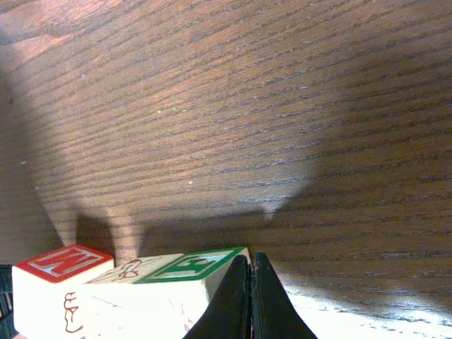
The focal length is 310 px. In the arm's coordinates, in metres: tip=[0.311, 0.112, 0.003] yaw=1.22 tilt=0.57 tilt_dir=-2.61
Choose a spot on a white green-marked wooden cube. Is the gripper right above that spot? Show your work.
White green-marked wooden cube: at (148, 298)
Going straight down, the gripper lands at: (262, 264)
Error right in the image ≈ -0.024 m
Error up in the image ≈ -0.004 m
Image right, in the arm's axes = (cos(yaw), sin(yaw)) = (cos(1.22), sin(1.22)) = (0.344, 0.939)
Image up, in the arm's axes = (-sin(yaw), cos(yaw)) = (-0.939, 0.344)
Move = error right × image right + error up × image up = -0.024 × (0.344, 0.939) + (-0.004) × (-0.939, 0.344) = (-0.004, -0.024) m
Goal = tip + move = (0.311, 0.112) + (-0.004, -0.024) = (0.307, 0.088) m
Distance to move = √((-0.004)² + (-0.024)²) = 0.024 m
Lined up (within 0.02 m)? 0.024 ≥ 0.02, so no
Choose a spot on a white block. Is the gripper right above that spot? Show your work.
White block: at (50, 312)
Going straight down, the gripper lands at: (262, 264)
Error right in the image ≈ -0.076 m
Error up in the image ≈ -0.022 m
Image right, in the arm's axes = (cos(yaw), sin(yaw)) = (cos(1.22), sin(1.22)) = (0.344, 0.939)
Image up, in the arm's axes = (-sin(yaw), cos(yaw)) = (-0.939, 0.344)
Move = error right × image right + error up × image up = -0.076 × (0.344, 0.939) + (-0.022) × (-0.939, 0.344) = (-0.005, -0.079) m
Goal = tip + move = (0.311, 0.112) + (-0.005, -0.079) = (0.306, 0.033) m
Distance to move = √((-0.005)² + (-0.079)²) = 0.079 m
Lined up (within 0.02 m)? 0.079 ≥ 0.02, so no
